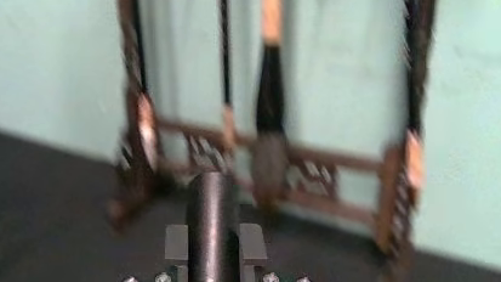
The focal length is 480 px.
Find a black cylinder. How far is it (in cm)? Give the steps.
Location: (211, 212)
Endpoints: (188, 236), (238, 236)
Span in the image = 238 - 188 = 50 px
Actual span ≈ 1.6 cm
Depth = focal length × actual span / span in the image = 480 × 1.6 / 50 = 15.4 cm
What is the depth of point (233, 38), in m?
0.45
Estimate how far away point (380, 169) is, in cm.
35.1
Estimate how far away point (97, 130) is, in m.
0.60
